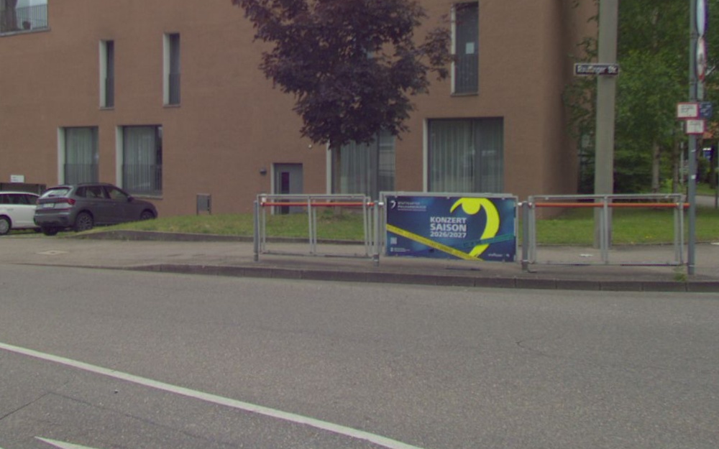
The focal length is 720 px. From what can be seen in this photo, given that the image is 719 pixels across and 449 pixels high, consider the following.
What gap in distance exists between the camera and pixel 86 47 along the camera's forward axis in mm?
26027

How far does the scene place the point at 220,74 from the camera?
940 inches

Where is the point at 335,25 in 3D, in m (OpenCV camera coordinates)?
(-0.51, -4.17, 15.34)

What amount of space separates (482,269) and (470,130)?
11.4 meters

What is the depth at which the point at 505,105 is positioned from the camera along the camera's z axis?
67.3 feet

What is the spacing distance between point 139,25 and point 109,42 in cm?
185

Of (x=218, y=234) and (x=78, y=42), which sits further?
(x=78, y=42)

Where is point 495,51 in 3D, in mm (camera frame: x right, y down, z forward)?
(3673, -4671, 20449)

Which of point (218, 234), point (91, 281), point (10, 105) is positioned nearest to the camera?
point (91, 281)

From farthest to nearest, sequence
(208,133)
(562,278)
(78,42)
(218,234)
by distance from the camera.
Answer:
(78,42) > (208,133) > (218,234) > (562,278)

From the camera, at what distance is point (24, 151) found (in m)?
27.8

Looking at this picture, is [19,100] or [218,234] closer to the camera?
[218,234]

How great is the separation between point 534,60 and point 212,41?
1050 centimetres

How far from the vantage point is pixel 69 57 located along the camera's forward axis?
2647 centimetres

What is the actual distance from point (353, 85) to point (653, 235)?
20.9ft

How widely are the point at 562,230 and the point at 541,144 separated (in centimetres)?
576

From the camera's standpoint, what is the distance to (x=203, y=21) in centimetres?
2397

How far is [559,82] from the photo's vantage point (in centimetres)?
2278

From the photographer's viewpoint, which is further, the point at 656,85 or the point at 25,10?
the point at 25,10

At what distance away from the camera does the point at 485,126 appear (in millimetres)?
21322

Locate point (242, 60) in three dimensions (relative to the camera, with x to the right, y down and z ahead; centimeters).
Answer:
(-389, -533, 2348)

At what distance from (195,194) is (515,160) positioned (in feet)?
35.2

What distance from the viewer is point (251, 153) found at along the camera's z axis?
23.7 metres
